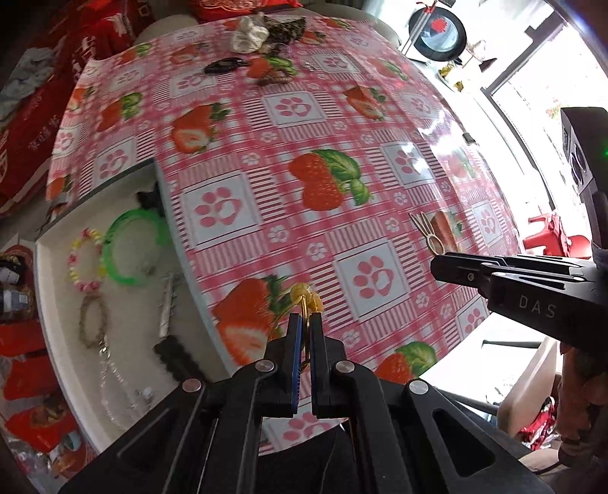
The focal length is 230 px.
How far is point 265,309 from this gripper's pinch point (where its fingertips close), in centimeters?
8.9

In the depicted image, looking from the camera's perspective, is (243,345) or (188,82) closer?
(243,345)

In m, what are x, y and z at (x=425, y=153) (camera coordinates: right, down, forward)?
(0.181, -0.161, 0.298)

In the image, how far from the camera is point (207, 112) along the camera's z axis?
0.243 m

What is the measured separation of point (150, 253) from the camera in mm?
193

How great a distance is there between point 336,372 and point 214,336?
0.132 m

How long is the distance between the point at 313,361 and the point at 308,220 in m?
0.170

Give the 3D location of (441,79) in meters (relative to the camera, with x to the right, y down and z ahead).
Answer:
(1.184, -1.586, 1.339)

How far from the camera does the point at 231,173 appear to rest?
23.1cm

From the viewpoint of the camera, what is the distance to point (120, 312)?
6.85 inches

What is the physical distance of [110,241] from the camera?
0.181 meters

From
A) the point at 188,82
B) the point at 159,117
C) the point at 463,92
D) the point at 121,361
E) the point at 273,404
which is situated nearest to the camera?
the point at 273,404

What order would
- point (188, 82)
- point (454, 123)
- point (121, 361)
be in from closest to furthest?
point (121, 361) < point (188, 82) < point (454, 123)

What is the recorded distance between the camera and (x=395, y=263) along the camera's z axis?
24.7 cm

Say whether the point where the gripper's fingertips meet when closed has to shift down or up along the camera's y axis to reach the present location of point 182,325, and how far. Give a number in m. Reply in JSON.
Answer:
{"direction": "down", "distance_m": 0.025}

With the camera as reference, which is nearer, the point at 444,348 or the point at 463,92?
the point at 444,348

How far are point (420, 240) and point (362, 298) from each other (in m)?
0.106

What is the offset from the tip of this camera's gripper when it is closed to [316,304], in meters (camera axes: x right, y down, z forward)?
(0.006, -0.010, 0.000)

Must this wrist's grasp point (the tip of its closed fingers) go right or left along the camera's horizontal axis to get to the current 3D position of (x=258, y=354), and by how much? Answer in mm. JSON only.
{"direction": "left", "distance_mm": 44}

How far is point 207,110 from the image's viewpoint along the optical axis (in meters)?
0.244

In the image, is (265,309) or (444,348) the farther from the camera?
(444,348)

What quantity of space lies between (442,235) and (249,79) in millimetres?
357

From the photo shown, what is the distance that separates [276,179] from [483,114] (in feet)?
7.991

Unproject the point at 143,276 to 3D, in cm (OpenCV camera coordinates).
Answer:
(-15.8, 1.6, 18.7)

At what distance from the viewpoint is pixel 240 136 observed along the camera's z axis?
24.3 cm

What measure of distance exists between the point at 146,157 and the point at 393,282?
0.326 m

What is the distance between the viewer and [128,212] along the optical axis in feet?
0.612
